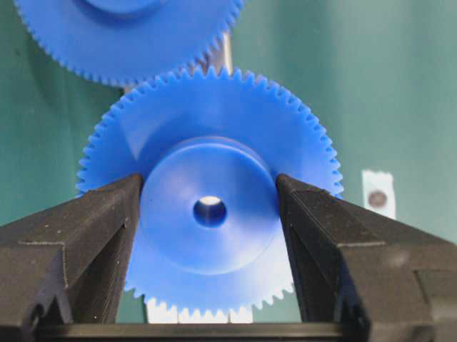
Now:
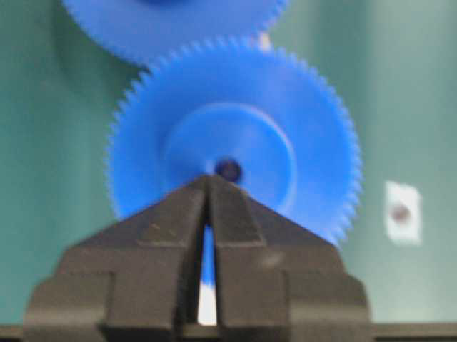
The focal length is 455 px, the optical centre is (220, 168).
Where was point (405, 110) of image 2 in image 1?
[372, 100]
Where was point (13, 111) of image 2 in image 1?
[3, 144]
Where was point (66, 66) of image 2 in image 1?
[47, 96]
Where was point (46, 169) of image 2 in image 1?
[40, 195]
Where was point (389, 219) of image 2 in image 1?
[369, 206]
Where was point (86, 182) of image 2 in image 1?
hidden
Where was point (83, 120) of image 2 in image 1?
[69, 145]
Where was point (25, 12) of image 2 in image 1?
[4, 50]
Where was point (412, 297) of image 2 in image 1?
hidden
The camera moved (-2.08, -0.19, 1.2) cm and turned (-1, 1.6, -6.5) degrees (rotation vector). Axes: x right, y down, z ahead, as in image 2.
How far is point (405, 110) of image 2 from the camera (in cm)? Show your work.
Same point in image 1: (372, 100)
Lens distortion: small
Corrected for the turn = (372, 100) rotated by (1, -1.6, 6.5) degrees = (365, 109)
Parallax in x = 365 − 405 = -40 px
Pixels from centre = 365 − 220 = 145 px
Depth = (focal length × move right − pixels from centre × move ahead) / parallax = (455 × (-2.08) − 145 × 1.2) / (-40) = (-946.4 − 174) / (-40) = -1120.4 / (-40) = 28.0 cm
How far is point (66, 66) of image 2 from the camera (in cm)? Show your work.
Same point in image 1: (47, 96)
Lens distortion: small
Corrected for the turn = (47, 96) rotated by (1, -1.6, 6.5) degrees = (42, 67)
Parallax in x = 42 − 66 = -24 px
Pixels from centre = 42 − 220 = -178 px
Depth = (focal length × move right − pixels from centre × move ahead) / parallax = (455 × (-2.08) − (-178) × 1.2) / (-24) = (-946.4 − (-213.6)) / (-24) = -732.8 / (-24) = 30.5 cm
